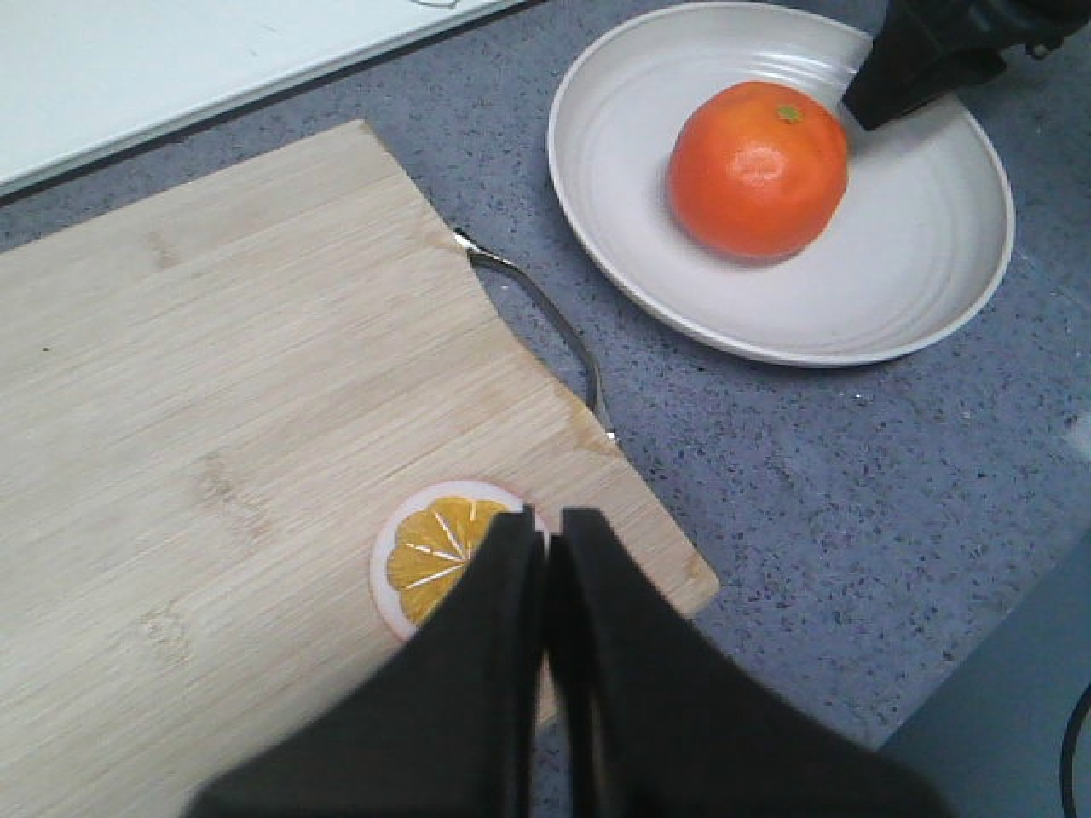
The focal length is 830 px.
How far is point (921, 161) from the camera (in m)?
0.393
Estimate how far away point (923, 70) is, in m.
0.335
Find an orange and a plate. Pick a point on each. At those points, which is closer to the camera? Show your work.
Orange: pixel (759, 161), depth ≈ 31.7 cm
Plate: pixel (911, 256), depth ≈ 36.9 cm
Depths: 31.7 < 36.9
Closer: orange
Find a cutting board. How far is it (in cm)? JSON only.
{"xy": [266, 350], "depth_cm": 29.4}
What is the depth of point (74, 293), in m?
0.297
